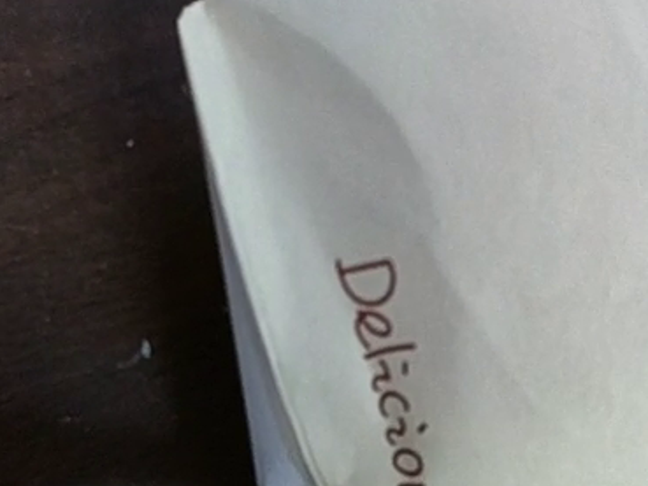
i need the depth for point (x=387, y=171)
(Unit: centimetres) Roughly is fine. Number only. 8
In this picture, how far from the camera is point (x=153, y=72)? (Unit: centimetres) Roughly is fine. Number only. 11
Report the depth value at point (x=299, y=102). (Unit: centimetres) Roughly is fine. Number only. 8
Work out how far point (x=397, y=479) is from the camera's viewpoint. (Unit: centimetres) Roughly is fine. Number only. 8
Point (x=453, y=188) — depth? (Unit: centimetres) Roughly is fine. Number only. 7
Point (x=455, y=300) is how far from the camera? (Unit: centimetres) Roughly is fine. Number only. 7
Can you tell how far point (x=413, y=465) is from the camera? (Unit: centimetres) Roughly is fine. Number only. 8
